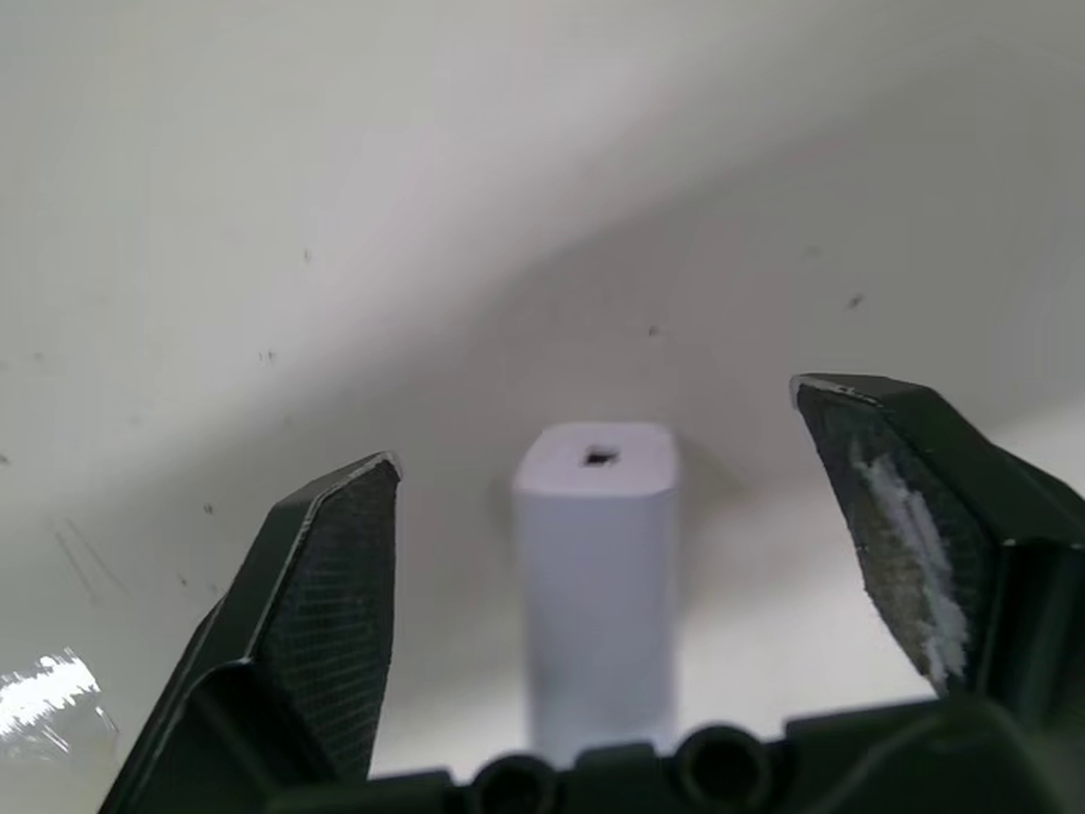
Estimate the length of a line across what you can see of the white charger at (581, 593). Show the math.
Actual span: about 2.2 cm
Endpoints: (523, 593), (677, 593)
Span in the image = 677 - 523 = 154 px
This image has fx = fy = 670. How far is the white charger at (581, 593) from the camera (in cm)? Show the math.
Distance = focal length * actual span / span in the image = 670 * 2.2 / 154 = 9.6 cm
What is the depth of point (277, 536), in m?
0.07
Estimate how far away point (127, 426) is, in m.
0.14
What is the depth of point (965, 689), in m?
0.07
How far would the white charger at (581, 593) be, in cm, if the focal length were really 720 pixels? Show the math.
Distance = focal length * actual span / span in the image = 720 * 2.2 / 154 = 10.3 cm
